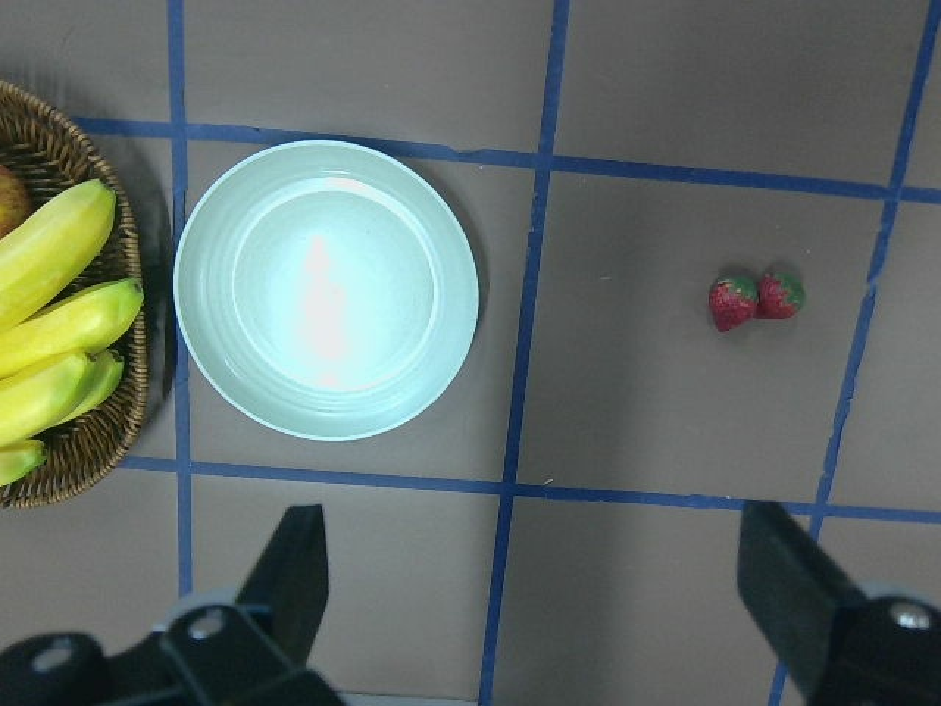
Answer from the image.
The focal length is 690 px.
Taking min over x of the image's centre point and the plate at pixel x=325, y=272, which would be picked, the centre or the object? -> the object
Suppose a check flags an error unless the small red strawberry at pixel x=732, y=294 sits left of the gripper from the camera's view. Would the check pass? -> no
